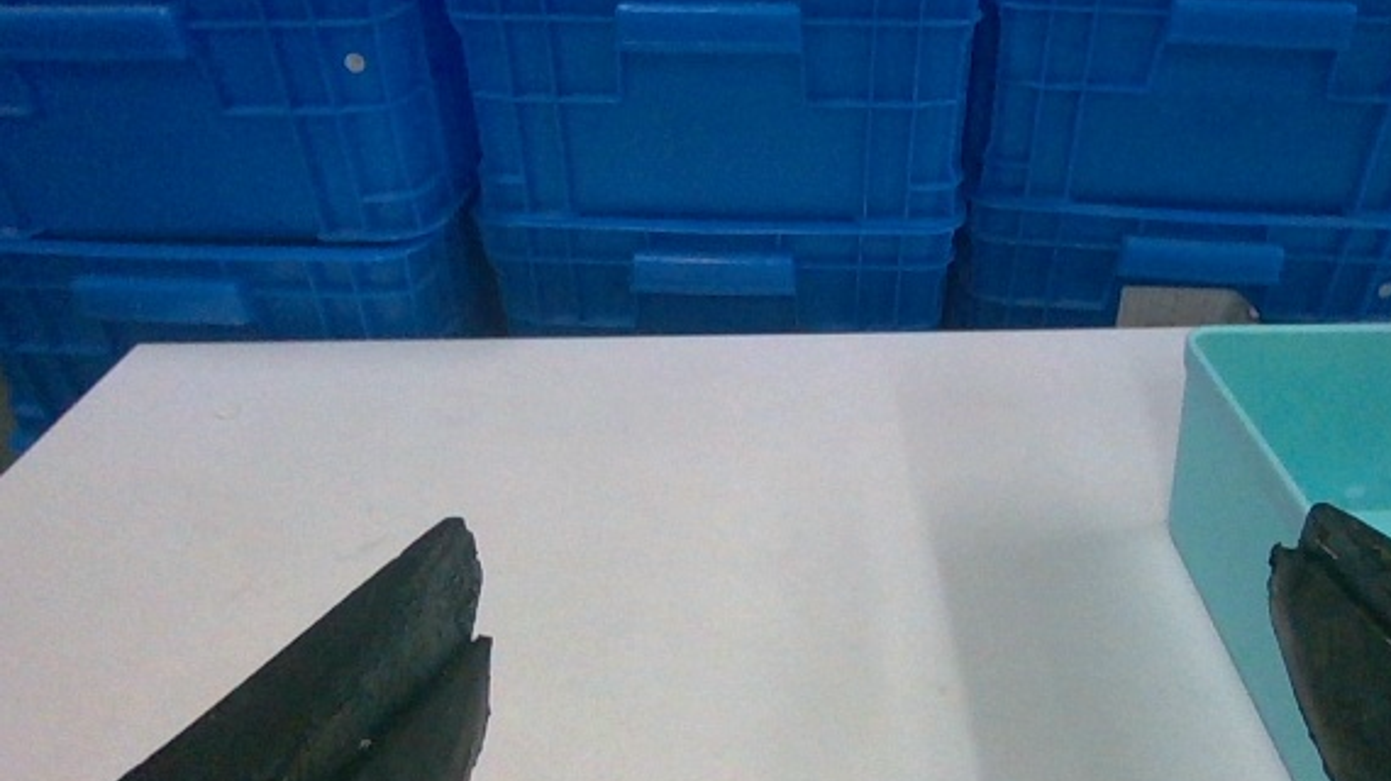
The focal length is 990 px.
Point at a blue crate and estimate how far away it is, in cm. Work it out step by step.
Position in the image: (777, 89)
Opposite edges: (464, 45), (970, 45)
Apparent span = 970 - 464 = 506 px
True span ≈ 29.1 cm
Depth = focal length × true span / apparent span = 990 × 29.1 / 506 = 56.9 cm
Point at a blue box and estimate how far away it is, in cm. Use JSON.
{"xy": [1148, 84], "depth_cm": 61.0}
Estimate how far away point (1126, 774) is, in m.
0.349
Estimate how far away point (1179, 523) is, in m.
0.438
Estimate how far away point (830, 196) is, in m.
0.617
